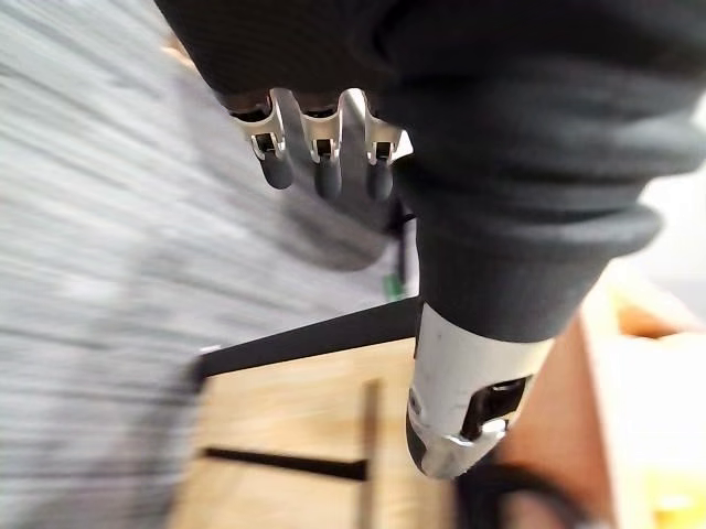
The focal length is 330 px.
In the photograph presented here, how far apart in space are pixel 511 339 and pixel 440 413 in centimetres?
3.8

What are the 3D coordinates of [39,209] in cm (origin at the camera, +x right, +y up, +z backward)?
(-48.7, 9.8, -50.1)

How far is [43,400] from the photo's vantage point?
17.71 inches

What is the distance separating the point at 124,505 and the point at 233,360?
9.72 inches

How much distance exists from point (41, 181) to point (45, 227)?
7.6 centimetres

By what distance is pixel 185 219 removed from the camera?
2.168 feet

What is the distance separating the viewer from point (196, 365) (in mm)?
603

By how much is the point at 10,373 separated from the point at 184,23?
59.0 centimetres

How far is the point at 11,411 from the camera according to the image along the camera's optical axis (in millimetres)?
425

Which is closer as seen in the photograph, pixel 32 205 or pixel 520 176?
pixel 520 176

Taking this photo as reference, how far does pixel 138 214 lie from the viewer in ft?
1.973

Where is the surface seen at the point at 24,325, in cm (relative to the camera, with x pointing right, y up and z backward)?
(-46.3, -7.0, -45.5)

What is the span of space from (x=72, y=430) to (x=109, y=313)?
0.169m

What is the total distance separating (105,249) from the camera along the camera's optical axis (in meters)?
0.549

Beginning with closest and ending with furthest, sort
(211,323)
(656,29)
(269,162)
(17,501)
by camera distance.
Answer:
(656,29), (269,162), (17,501), (211,323)

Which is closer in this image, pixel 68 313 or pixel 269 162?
pixel 269 162

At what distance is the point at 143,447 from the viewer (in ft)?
1.701

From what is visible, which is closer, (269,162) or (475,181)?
(475,181)

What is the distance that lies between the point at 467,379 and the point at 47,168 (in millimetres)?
709

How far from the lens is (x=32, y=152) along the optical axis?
20.24 inches

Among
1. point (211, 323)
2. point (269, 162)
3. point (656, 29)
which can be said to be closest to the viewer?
point (656, 29)

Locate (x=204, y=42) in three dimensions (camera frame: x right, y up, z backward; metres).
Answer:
(-0.033, 0.049, -0.070)

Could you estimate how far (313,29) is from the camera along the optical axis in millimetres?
63
